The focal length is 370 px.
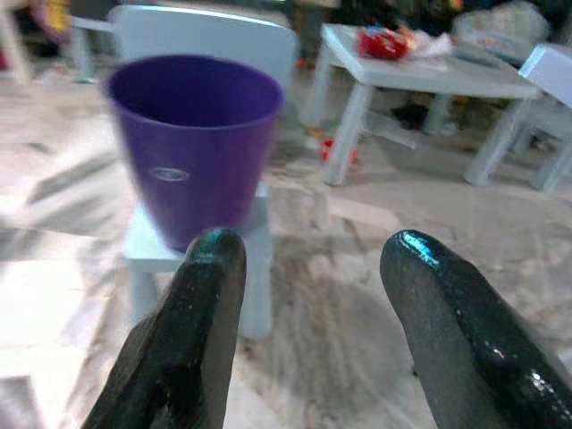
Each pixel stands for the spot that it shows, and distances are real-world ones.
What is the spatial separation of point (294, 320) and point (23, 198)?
36.90 inches

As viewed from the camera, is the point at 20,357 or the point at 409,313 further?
the point at 20,357

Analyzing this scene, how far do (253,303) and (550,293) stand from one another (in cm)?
99.2

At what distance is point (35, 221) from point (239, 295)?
1243 millimetres

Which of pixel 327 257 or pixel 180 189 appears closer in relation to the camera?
pixel 180 189

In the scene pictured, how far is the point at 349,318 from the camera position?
97.9 cm

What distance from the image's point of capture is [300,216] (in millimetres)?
1265

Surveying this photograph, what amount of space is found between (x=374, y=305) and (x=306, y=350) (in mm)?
251

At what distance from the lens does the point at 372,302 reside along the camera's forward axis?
3.373ft

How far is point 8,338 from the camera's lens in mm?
829

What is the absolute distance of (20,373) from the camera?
78.1cm

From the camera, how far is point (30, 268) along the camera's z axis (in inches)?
38.02

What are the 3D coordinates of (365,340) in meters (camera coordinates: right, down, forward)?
(0.201, 0.338, 0.936)

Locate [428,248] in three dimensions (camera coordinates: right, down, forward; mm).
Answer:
(33, 9, 85)

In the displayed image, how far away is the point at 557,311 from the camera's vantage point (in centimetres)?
111.2

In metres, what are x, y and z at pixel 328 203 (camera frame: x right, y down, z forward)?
(0.150, -0.029, 1.341)

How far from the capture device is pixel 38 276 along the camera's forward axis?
0.951 m

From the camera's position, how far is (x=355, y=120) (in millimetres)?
1247

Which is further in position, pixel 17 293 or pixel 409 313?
pixel 17 293

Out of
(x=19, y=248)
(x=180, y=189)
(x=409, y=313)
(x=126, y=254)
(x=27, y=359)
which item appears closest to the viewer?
(x=409, y=313)

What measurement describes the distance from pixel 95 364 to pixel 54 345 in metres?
0.111

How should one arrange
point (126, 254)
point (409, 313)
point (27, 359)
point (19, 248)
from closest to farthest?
1. point (409, 313)
2. point (126, 254)
3. point (27, 359)
4. point (19, 248)

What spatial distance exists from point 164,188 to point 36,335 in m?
0.595
